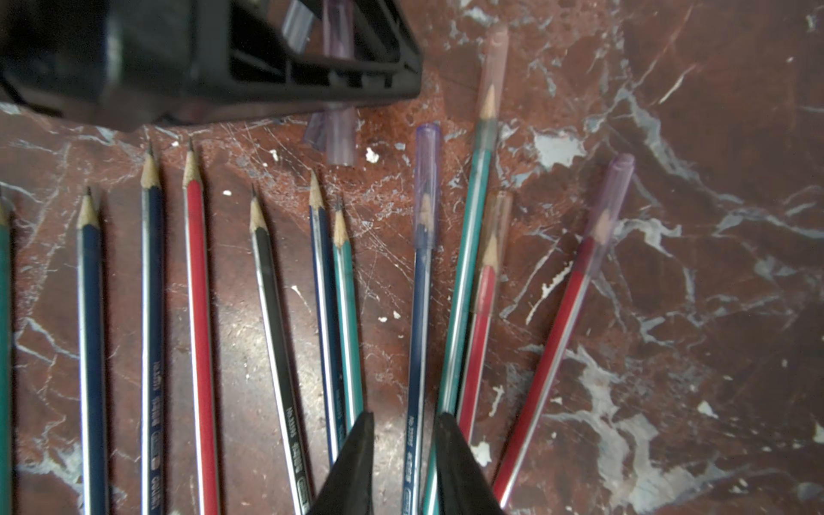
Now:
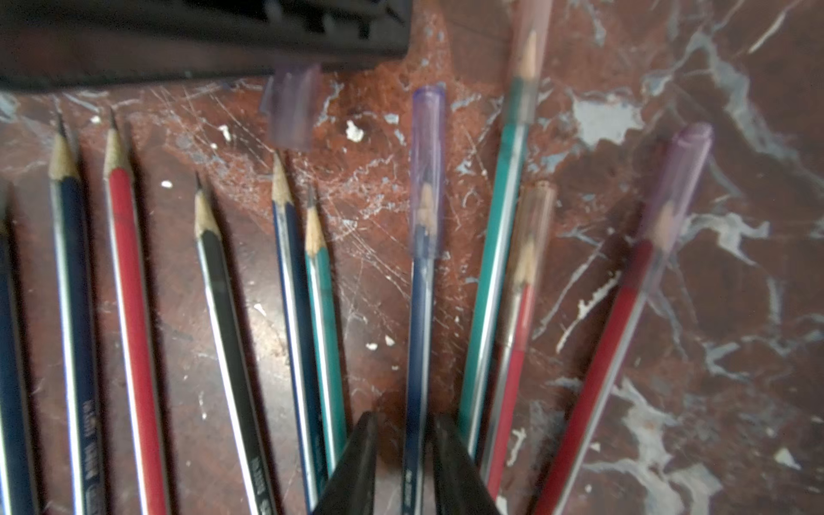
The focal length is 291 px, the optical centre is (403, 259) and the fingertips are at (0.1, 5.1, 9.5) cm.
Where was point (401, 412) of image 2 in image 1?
[405, 372]
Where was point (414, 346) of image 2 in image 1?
[416, 319]
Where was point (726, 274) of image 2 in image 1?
[652, 263]
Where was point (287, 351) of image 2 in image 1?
[316, 322]
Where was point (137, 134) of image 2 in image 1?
[206, 155]
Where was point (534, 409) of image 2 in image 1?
[510, 369]
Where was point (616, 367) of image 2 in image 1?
[569, 333]
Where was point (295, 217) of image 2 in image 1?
[326, 218]
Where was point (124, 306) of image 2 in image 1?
[192, 286]
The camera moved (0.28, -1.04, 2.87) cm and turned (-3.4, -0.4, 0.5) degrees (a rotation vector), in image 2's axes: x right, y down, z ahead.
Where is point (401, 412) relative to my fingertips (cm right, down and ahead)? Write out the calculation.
Same point in image 1: (405, 372)
Lens distortion: small
Corrected for the turn = (405, 372) rotated by (3.4, 0.4, -0.5) degrees = (408, 353)
Shift in y = 353 - 412 = -59 px
Pixels from centre = 353 - 259 = 94 px
Depth = (focal length * move down - pixels from centre * move ahead) / shift = (291 * (-1.04) - 94 * 2.87) / (-59) = (-302.64 - 269.78) / (-59) = -572.42 / (-59) = 9.7 cm
Right of the camera ~ -0.1 cm
Down from the camera ~ 4.8 cm
From the fingertips = (right, down, depth) - fingertips = (-0.1, 4.8, 9.7) - (0.1, 5.1, 9.5) = (-0.2, -0.3, 0.2) cm
Would the fingertips close on that exact spot? yes
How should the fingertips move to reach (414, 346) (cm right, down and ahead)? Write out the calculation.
Same point in image 1: (416, 319)
Lens distortion: small
Corrected for the turn = (416, 319) rotated by (3.4, 0.4, -0.5) degrees = (418, 301)
Shift in y = 301 - 346 = -45 px
Pixels from centre = 301 - 259 = 42 px
Depth = (focal length * move down - pixels from centre * move ahead) / shift = (291 * (-1.04) - 42 * 2.87) / (-45) = (-302.64 - 120.54) / (-45) = -423.18 / (-45) = 9.4 cm
Right of the camera ~ 0.4 cm
Down from the camera ~ 2.6 cm
From the fingertips = (right, down, depth) - fingertips = (0.4, 2.6, 9.4) - (0.1, 5.1, 9.5) = (0.3, -2.5, -0.1) cm
Would the fingertips close on that exact spot? no
